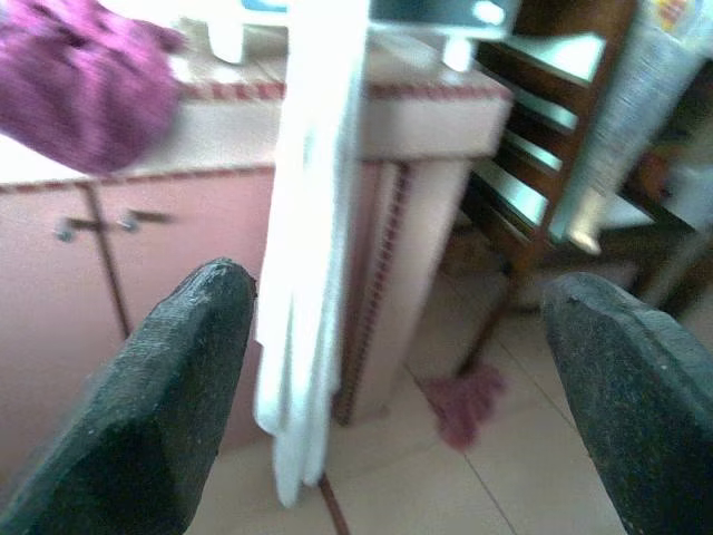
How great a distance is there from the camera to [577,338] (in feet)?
0.277

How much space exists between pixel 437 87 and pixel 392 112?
2.36 inches

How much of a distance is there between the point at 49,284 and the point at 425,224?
1.529ft

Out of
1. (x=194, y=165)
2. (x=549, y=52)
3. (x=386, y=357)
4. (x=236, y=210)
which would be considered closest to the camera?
(x=194, y=165)

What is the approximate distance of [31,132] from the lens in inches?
12.38

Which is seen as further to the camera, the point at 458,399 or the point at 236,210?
the point at 458,399

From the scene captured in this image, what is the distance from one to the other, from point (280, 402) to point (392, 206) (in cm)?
30.4

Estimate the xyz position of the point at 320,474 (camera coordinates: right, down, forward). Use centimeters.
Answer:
(-5.9, 39.8, 83.6)

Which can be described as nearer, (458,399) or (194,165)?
(194,165)

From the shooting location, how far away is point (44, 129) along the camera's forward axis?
0.318m

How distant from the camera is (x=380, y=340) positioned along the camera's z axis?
2.579ft

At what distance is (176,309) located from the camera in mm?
74

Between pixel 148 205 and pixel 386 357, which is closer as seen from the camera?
pixel 148 205

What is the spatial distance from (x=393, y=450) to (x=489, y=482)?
7.49 inches

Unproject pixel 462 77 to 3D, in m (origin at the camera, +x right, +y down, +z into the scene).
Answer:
(0.131, -0.216, 0.527)

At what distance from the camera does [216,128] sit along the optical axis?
40.6 cm

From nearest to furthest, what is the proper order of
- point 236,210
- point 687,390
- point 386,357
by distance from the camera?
point 687,390, point 236,210, point 386,357

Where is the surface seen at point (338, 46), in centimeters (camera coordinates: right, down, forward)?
(-1.1, -17.5, 36.7)

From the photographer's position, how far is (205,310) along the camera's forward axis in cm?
7.6

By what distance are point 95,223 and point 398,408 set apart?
0.705 meters

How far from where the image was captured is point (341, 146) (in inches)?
16.80

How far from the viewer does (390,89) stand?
1.531 ft

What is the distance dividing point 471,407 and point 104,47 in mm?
905
